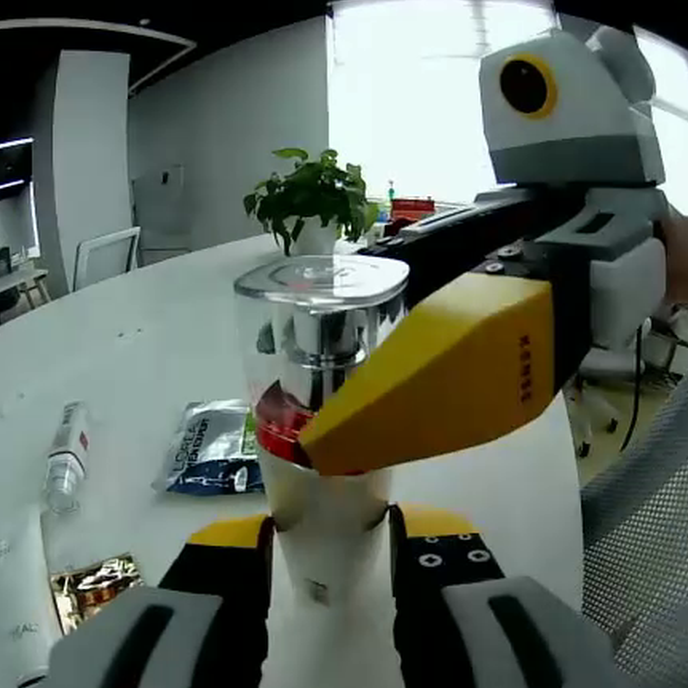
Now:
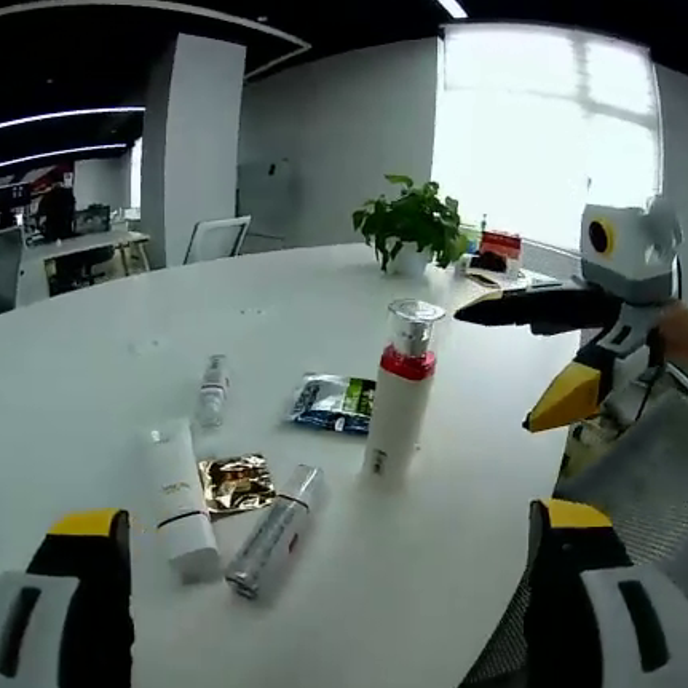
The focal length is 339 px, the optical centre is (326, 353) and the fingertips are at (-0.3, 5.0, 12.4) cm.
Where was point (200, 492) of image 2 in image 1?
[52, 634]
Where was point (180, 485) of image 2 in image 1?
[23, 630]
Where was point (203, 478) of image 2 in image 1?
[59, 605]
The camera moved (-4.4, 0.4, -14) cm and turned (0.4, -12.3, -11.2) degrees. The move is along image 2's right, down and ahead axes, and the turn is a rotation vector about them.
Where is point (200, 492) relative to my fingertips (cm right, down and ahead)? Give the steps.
Match in image 1: (52, 634)
Lens distortion: too large to triangulate
Depth by eye ≈ 24.6 cm
Right of the camera ≈ -10.3 cm
Down from the camera ≈ 11.3 cm
From the fingertips = (right, down, depth) − fingertips = (-10.3, 11.3, 24.6) − (-0.3, 5.0, 12.4) = (-10.0, 6.3, 12.2) cm
Between the fingers? no
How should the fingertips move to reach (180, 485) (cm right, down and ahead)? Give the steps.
Match in image 1: (23, 630)
Lens distortion: too large to triangulate
Depth by eye ≈ 24.1 cm
Right of the camera ≈ -11.8 cm
Down from the camera ≈ 10.7 cm
From the fingertips = (right, down, depth) − fingertips = (-11.8, 10.7, 24.1) − (-0.3, 5.0, 12.4) = (-11.5, 5.7, 11.7) cm
Between the fingers? no
